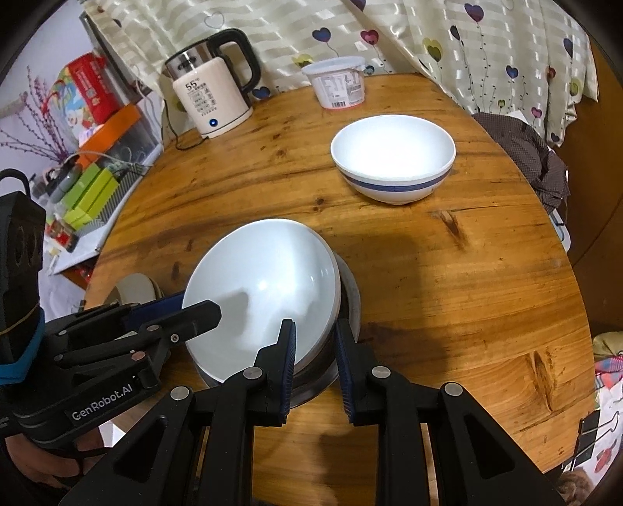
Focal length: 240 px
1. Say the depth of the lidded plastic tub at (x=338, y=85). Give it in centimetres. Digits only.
31.9
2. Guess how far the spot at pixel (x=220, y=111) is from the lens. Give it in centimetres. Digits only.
42.1
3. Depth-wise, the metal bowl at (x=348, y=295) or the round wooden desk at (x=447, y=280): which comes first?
metal bowl
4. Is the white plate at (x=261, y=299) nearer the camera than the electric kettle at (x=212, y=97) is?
Yes.
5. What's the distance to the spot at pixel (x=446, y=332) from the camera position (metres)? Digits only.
0.149
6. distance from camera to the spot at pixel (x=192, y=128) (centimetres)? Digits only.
60.2
